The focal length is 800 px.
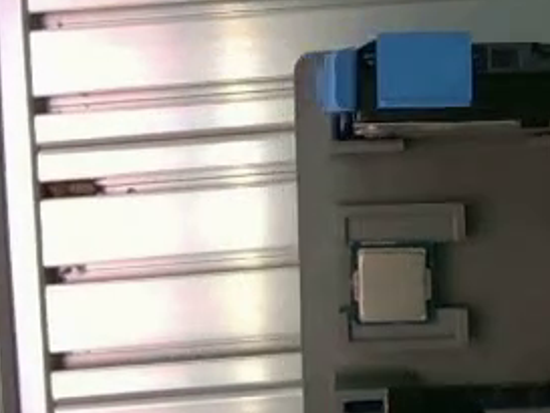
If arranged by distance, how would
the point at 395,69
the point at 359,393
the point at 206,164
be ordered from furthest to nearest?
the point at 206,164 → the point at 359,393 → the point at 395,69

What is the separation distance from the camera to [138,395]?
15.55 inches

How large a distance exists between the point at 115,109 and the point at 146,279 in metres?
0.081

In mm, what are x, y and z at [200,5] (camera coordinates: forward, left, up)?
(379, 35, 96)

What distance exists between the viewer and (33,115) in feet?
1.289

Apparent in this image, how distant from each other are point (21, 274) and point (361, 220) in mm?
161

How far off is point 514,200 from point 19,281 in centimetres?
23.3

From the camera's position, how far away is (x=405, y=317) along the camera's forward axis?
357mm

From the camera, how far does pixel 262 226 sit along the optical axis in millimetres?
383

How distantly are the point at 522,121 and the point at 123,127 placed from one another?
220 mm

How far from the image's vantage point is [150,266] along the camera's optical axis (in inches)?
15.36

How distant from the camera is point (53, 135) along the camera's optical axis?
1.277 ft

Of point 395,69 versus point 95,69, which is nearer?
point 395,69

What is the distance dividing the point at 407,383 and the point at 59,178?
0.616 feet

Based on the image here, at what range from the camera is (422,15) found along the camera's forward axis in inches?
14.49

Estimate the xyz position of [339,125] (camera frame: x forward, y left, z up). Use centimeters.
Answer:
(33.0, -2.7, 3.4)

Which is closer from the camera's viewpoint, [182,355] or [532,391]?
[532,391]

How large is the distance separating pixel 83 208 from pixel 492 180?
7.52 inches

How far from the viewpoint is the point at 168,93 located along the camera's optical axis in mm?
383

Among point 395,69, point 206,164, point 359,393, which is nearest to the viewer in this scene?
point 395,69

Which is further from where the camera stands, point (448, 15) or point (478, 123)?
point (448, 15)

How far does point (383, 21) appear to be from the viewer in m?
0.370

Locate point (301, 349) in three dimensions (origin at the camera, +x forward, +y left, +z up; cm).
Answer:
(38.5, -1.3, -6.6)
